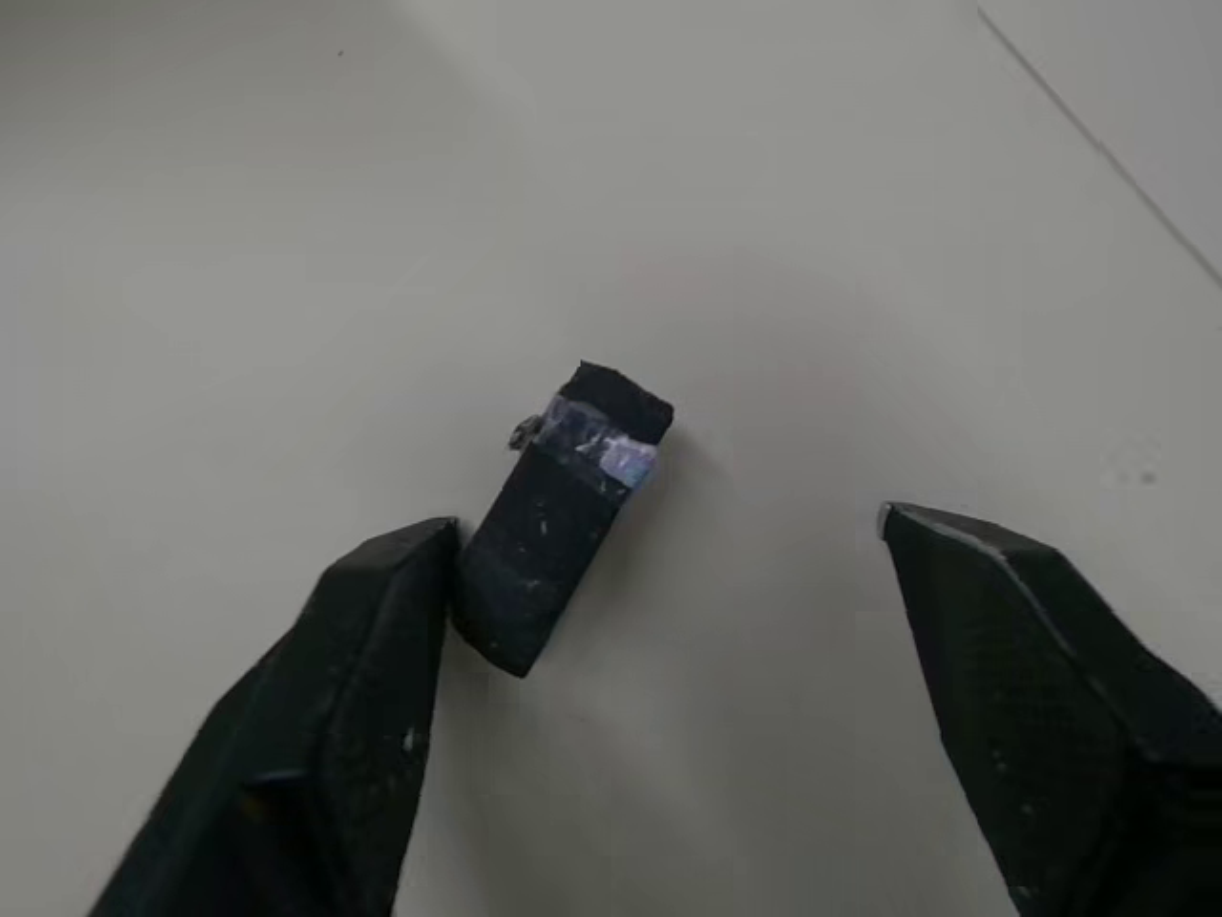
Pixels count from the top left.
What size is the small black block along its longest edge? Roughly is fine. Spell it out.
Four centimetres.
The small black block is how far from the camera? Roughly is fine. Spell it out.
Nine centimetres.
